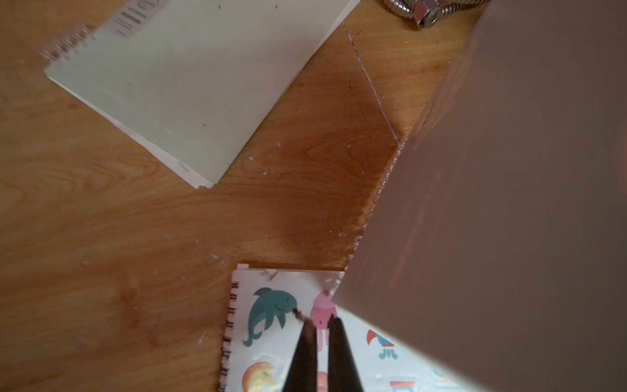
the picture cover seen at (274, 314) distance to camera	17 centimetres
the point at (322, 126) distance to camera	22 centimetres
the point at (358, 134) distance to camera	22 centimetres
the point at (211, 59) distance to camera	23 centimetres
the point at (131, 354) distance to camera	16 centimetres
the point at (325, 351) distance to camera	17 centimetres
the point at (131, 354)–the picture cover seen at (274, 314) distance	10 centimetres
